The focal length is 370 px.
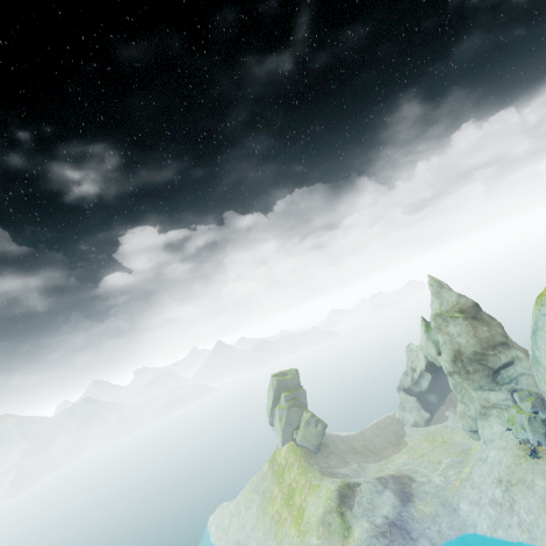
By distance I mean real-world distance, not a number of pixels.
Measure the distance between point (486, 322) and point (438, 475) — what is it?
28001mm

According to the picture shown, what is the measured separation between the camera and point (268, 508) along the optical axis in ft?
233

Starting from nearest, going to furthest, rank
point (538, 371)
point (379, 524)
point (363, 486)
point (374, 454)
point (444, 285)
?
point (538, 371) → point (379, 524) → point (363, 486) → point (444, 285) → point (374, 454)

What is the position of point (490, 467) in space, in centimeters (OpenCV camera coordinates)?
(3242, 2890, 5264)

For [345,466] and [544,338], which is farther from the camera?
[345,466]

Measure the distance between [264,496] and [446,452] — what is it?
3631 cm

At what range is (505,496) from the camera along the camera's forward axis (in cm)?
4831

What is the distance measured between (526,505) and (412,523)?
1570cm

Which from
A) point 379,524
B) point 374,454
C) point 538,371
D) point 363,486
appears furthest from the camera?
point 374,454

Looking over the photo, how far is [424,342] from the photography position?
241 ft

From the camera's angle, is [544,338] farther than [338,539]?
No

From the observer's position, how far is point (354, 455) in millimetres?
75421

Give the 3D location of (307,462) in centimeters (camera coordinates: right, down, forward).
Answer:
(706, 3729, 7199)

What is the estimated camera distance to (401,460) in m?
71.4

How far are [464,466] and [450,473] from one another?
2.61 meters

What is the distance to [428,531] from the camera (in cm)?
5167

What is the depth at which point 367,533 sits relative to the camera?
51.5 m

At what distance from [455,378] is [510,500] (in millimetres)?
19827

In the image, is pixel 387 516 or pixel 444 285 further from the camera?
pixel 444 285

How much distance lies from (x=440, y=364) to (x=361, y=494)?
28.9 meters

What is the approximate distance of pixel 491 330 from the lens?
63584 mm

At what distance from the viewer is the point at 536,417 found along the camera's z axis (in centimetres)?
5160

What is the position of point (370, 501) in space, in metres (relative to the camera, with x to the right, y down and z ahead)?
(15.63, 36.28, 57.60)
